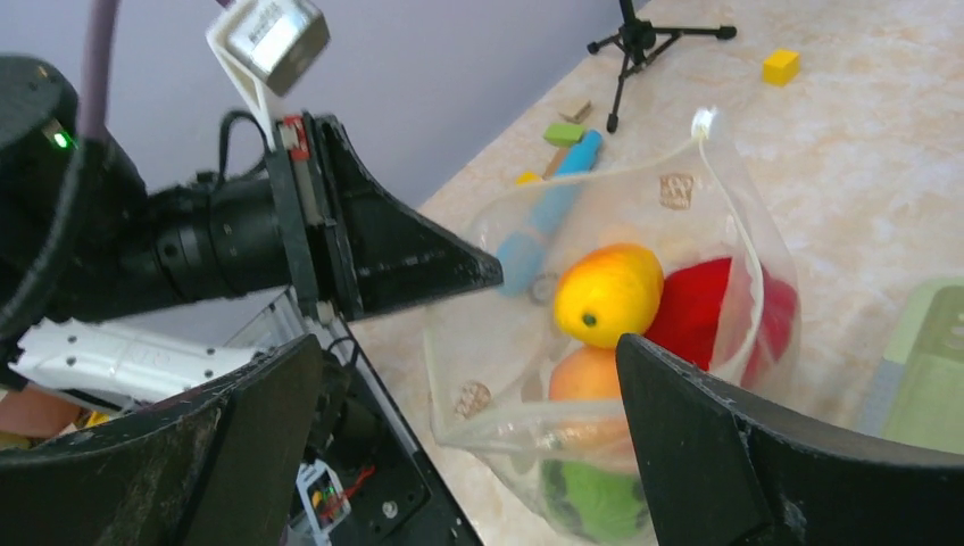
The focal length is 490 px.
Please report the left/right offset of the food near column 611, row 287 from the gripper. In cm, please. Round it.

7 right

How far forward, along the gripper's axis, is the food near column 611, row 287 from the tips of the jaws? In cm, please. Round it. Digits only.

8

